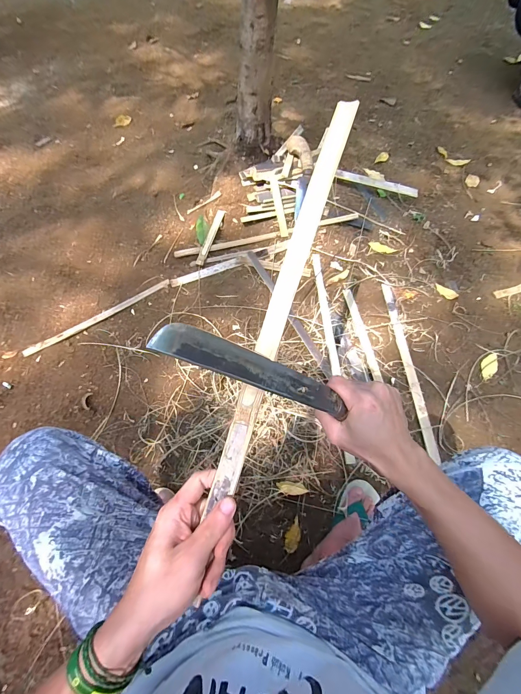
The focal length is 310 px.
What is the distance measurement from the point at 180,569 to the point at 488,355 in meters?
1.05

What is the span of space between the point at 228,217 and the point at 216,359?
972 millimetres

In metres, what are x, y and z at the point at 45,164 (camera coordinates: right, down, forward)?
(-0.952, -0.810, 1.376)

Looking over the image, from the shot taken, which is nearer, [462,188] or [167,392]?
[167,392]

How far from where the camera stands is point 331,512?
0.74m

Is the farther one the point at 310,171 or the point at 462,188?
the point at 462,188

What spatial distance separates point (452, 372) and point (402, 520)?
63.3 cm

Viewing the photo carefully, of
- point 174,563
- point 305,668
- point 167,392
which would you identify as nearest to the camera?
point 174,563

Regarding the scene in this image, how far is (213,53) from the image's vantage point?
198.7cm

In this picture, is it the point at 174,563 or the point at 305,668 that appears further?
the point at 305,668

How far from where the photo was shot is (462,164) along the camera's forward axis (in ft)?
4.84

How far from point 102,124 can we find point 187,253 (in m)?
1.05

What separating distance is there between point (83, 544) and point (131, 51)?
2762 millimetres

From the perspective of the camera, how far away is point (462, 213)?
1291 mm

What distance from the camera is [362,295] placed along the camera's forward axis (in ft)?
3.48

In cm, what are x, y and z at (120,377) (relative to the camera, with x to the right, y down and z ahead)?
(-40.3, 8.9, 89.4)

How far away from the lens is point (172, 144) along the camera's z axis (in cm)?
141.5

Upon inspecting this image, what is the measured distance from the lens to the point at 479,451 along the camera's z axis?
0.43 meters

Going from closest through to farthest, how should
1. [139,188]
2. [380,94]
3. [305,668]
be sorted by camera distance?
[305,668]
[139,188]
[380,94]

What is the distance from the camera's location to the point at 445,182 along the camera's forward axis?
138.2cm

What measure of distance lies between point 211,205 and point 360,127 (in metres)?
0.97

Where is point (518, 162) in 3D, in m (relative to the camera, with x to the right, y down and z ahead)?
(1.260, -0.902, 1.513)

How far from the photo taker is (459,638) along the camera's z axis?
38.1 centimetres
